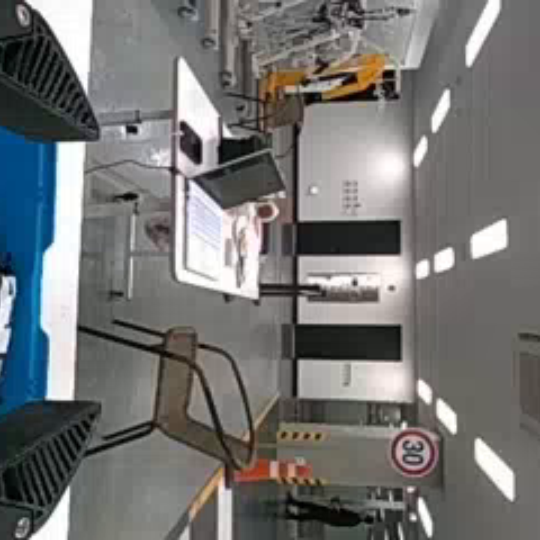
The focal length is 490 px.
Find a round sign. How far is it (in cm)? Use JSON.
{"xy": [415, 453], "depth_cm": 465.0}
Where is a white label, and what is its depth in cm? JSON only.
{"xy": [7, 289], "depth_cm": 39.8}
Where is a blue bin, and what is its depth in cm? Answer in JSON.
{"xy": [3, 165], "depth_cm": 46.3}
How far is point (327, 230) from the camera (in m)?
8.051
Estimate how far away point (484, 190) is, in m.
5.457
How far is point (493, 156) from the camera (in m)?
5.174
